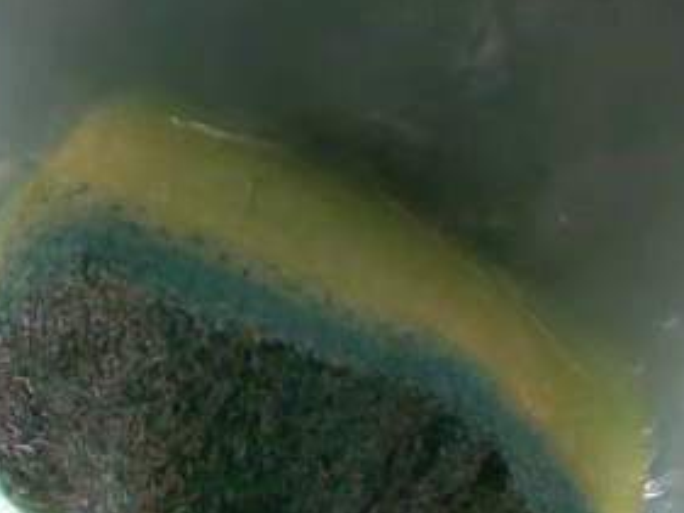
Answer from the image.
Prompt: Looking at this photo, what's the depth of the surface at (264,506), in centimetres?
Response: 7.2 centimetres.

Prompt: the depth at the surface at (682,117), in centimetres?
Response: 7.5 centimetres.

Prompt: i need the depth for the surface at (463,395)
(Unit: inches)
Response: 3.0 inches.

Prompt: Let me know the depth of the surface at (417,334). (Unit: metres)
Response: 0.074 metres.

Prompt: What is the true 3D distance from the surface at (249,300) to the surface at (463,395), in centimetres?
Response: 2.2 centimetres.

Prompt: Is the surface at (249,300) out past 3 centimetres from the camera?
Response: Yep.

